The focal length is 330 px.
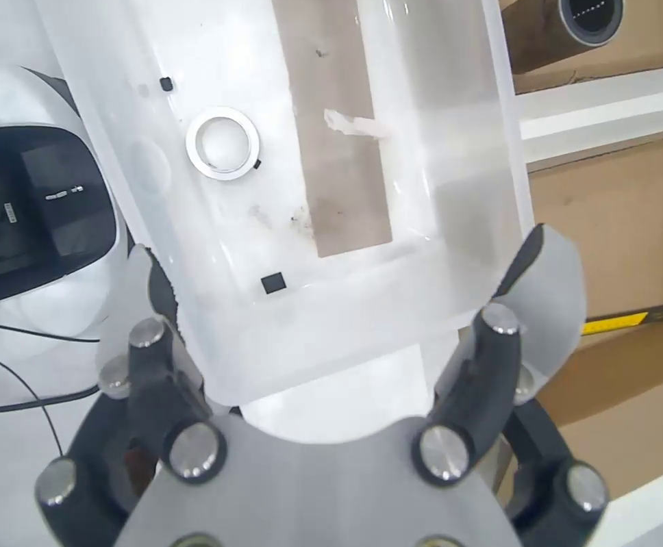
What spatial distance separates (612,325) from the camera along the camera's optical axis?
329 mm

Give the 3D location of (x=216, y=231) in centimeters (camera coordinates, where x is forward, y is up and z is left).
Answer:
(24.2, 3.1, 8.6)

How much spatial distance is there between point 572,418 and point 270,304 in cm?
26.8

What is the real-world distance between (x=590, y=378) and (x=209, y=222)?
364 mm

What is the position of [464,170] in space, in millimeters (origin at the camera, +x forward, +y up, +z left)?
(203, 65, -85)

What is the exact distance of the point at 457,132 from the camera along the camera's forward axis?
0.20 meters

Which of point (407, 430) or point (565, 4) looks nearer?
point (407, 430)

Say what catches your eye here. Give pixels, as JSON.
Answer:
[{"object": "clear bin", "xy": [492, 53]}, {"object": "white ring", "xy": [224, 144]}]

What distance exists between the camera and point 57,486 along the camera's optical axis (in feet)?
0.22

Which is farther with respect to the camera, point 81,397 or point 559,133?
point 81,397

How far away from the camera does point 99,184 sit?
0.64 meters

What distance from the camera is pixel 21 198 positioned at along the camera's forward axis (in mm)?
622

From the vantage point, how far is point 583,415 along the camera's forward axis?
28.2 cm

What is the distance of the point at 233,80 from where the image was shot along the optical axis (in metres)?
0.21

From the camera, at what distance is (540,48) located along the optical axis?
0.19 m

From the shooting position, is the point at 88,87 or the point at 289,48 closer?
the point at 88,87

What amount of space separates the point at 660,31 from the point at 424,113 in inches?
9.50

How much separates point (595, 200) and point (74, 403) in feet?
4.41
